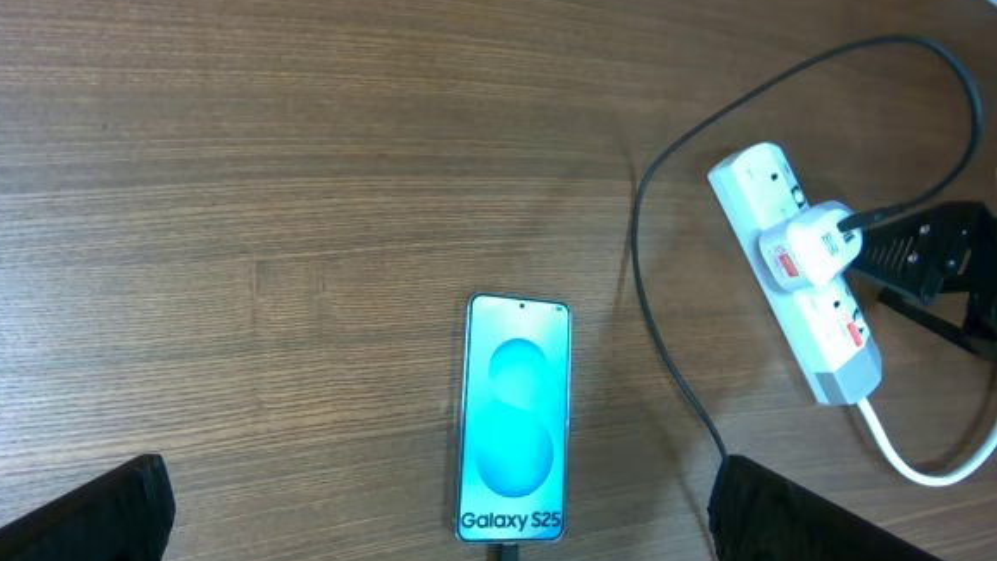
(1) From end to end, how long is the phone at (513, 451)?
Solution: 14.5cm
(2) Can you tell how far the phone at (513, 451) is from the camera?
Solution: 33.8cm
